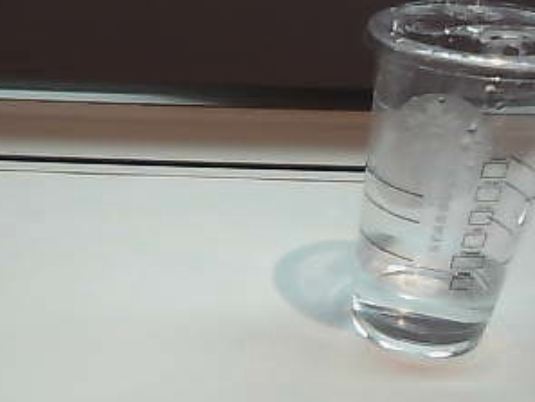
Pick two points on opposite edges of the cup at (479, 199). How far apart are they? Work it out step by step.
Real size ≈ 15.4 cm
Edges: (472, 347), (490, 3)
Size in pixels = √((490 − 472)² + (347 − 3)²) = 344 px
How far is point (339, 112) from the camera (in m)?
0.697
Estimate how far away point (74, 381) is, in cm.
37.4
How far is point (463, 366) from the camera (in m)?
0.389
